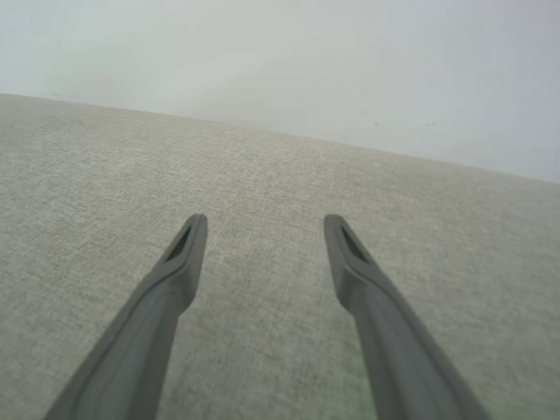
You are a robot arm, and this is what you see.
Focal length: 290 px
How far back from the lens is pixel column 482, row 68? around 37.0 centimeters
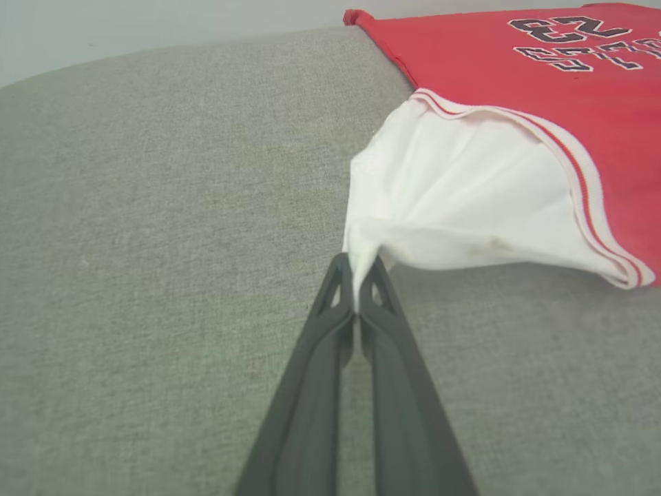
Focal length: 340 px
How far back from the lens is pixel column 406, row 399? around 6.0 centimeters
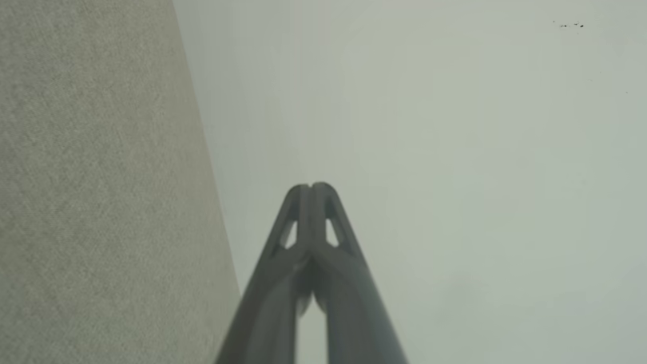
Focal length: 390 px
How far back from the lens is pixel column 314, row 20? around 55.9 centimeters
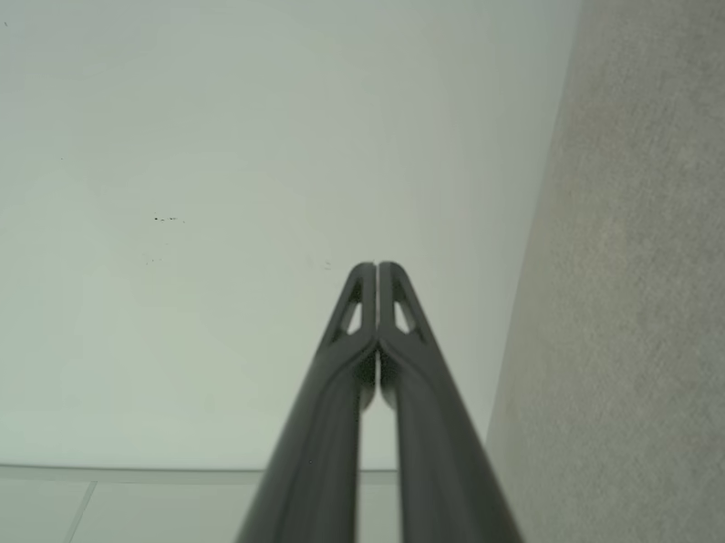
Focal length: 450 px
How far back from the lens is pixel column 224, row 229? around 61.0 centimeters
